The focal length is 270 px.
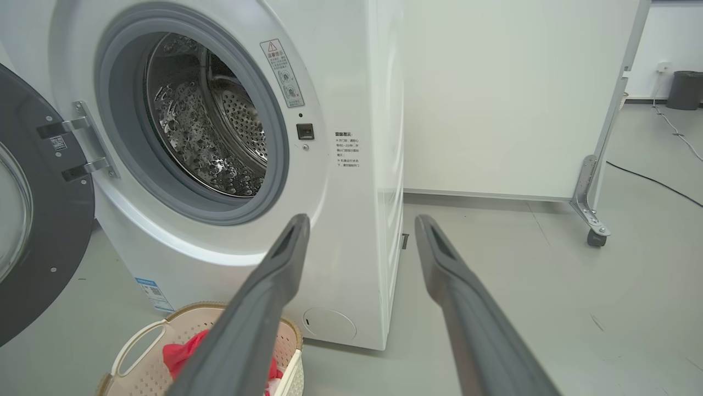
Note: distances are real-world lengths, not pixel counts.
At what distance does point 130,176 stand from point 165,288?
257mm

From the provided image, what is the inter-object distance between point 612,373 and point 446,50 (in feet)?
2.65

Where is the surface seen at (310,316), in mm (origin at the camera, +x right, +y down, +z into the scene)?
(-77, 188, 509)

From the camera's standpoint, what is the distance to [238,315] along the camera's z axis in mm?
65

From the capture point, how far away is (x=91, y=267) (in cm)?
84.9

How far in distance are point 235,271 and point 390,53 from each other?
431 millimetres

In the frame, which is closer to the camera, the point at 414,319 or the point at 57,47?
the point at 57,47

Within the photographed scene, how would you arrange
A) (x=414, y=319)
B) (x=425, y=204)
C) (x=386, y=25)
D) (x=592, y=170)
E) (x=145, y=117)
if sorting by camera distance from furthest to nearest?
(x=425, y=204), (x=592, y=170), (x=414, y=319), (x=145, y=117), (x=386, y=25)

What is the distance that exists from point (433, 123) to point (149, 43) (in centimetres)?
70.5

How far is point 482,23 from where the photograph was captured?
660mm

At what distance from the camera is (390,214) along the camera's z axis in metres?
0.47

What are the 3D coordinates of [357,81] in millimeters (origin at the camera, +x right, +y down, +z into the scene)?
(7, -142, 281)

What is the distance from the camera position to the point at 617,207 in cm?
91.0

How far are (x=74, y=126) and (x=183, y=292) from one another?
352 millimetres

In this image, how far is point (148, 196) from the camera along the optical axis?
1.547 ft

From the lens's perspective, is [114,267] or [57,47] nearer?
[57,47]

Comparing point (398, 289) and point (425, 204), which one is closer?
point (398, 289)

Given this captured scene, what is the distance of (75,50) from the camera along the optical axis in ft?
1.18

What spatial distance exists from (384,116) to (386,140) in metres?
0.04

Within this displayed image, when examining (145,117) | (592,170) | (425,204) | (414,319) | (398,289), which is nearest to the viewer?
(145,117)

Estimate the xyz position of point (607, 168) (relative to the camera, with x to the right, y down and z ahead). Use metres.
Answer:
(1.173, -0.226, 1.185)

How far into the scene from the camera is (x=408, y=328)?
1.947ft

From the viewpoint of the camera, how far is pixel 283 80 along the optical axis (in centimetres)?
31.5
